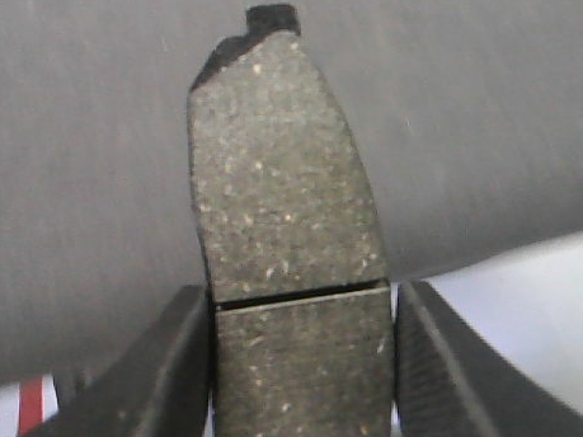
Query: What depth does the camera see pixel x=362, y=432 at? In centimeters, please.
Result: 11.5 cm
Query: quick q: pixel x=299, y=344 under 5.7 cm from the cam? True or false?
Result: false
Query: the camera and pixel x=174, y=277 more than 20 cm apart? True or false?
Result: true
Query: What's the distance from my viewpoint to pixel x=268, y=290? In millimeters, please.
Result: 114 mm
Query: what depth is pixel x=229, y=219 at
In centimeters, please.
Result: 11.4 cm
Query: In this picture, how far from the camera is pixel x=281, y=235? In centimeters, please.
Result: 11.4 cm
